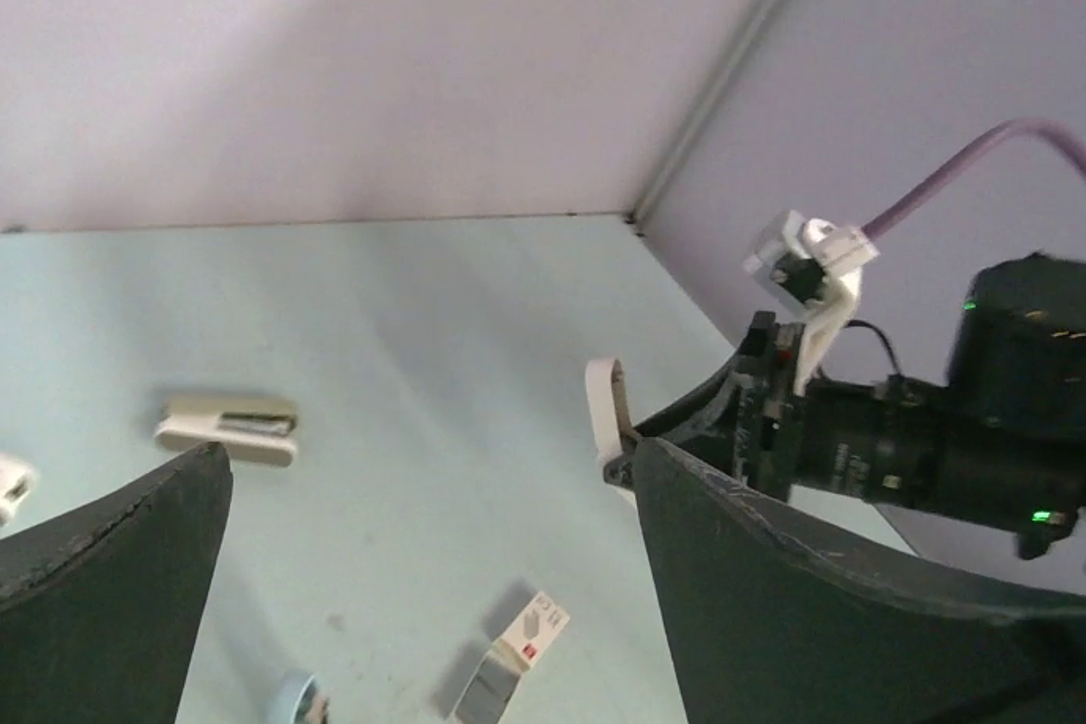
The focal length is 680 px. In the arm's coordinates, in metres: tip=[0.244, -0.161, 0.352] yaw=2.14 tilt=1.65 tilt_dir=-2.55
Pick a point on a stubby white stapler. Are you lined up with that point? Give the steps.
Stubby white stapler: at (249, 423)
Going straight down, the gripper lands: below the image
Offset right in the image: about -0.056 m
Offset up in the image: about 0.252 m
Image right, in the arm's axes = (cos(yaw), sin(yaw)) = (cos(2.14), sin(2.14)) = (-0.539, 0.842)
Image up, in the arm's axes = (-sin(yaw), cos(yaw)) = (-0.842, -0.539)
Move = offset right * image right + offset up * image up = -0.056 * (-0.539, 0.842) + 0.252 * (-0.842, -0.539) = (-0.182, -0.183) m
Goal = tip + move = (0.244, -0.161) + (-0.182, -0.183) = (0.062, -0.344) m
Length of the move = sqrt((-0.182)^2 + (-0.183)^2) = 0.258 m
Lined up (within 0.02 m)? 0.258 >= 0.02, so no
